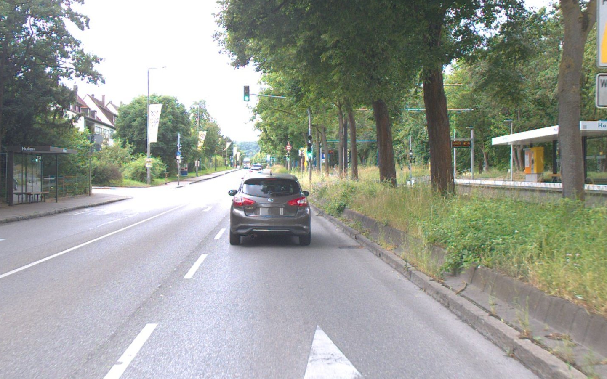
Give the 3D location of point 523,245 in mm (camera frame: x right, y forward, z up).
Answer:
(2550, 8005, -626)

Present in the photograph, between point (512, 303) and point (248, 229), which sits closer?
point (512, 303)

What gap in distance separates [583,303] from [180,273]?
6.18 meters

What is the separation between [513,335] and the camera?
6.14 metres

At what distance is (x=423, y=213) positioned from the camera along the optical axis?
1287cm

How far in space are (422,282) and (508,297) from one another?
2292 millimetres

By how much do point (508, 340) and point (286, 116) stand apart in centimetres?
5167

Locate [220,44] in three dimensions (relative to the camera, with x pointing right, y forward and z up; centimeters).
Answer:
(-230, 1858, 381)

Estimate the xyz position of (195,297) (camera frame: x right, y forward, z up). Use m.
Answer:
(-1.34, 8.41, -1.27)

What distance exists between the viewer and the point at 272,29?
54.6 ft

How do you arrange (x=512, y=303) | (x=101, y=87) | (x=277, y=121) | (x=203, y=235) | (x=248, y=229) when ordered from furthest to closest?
(x=277, y=121), (x=101, y=87), (x=203, y=235), (x=248, y=229), (x=512, y=303)

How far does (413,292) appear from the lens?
896cm

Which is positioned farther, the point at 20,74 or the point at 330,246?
the point at 20,74

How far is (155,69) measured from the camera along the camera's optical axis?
65.7 meters

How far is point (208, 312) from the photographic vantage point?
7.61 metres

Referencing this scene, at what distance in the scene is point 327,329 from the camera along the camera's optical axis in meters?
6.89

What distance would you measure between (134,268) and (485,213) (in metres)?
5.50

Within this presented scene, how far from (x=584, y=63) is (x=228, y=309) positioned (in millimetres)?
36944

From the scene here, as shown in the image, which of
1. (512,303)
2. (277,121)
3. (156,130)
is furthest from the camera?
(156,130)

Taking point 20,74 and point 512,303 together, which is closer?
point 512,303

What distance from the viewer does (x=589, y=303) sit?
5.94 m

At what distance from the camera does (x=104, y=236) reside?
54.5ft

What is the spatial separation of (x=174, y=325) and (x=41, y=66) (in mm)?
25991
